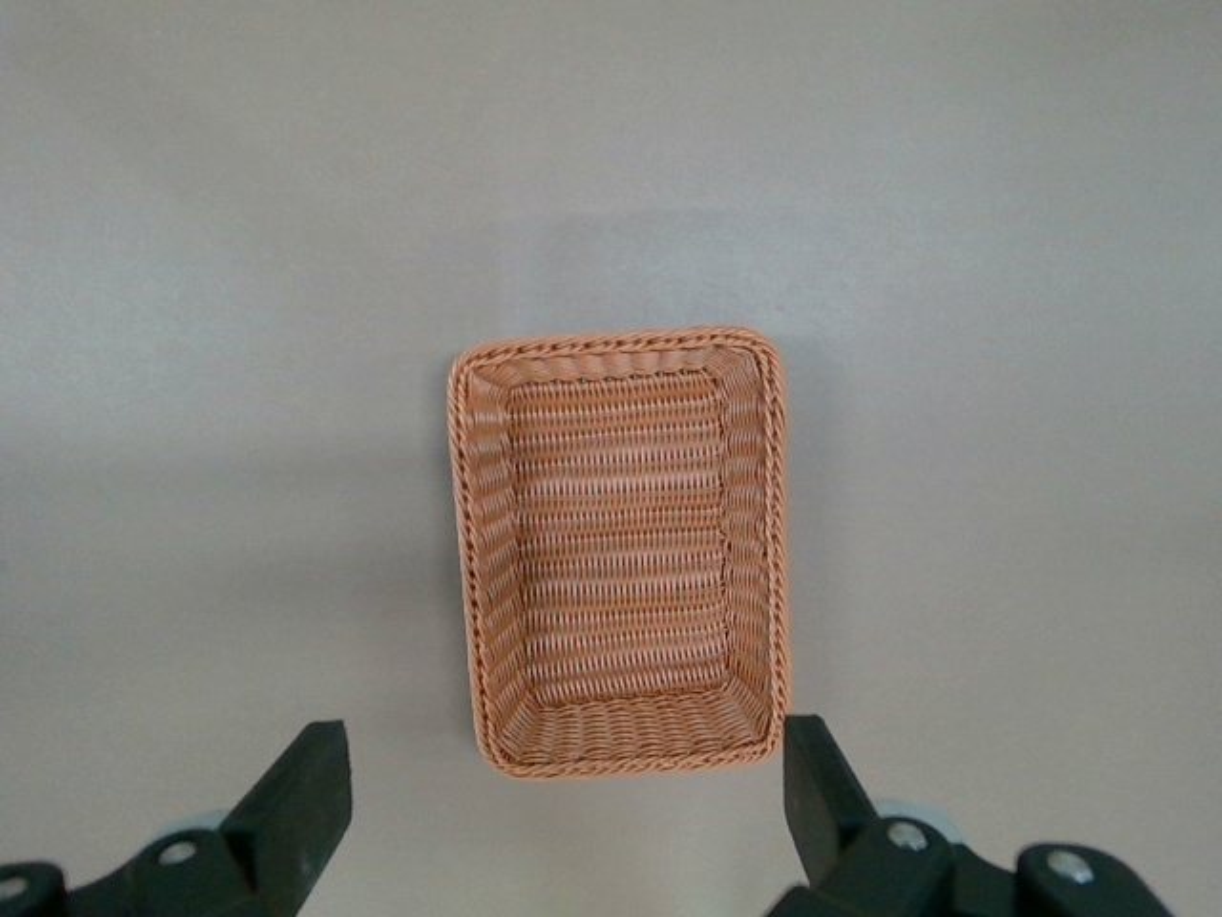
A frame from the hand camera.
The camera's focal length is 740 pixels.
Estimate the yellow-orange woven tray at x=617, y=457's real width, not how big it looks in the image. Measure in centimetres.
The span of the yellow-orange woven tray at x=617, y=457 from edge to edge is 24.2 cm.
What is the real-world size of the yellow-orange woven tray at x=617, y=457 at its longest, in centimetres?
The maximum extent of the yellow-orange woven tray at x=617, y=457 is roughly 34.1 cm.
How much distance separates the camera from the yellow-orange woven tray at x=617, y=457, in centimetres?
The distance from the camera to the yellow-orange woven tray at x=617, y=457 is 59.9 cm.
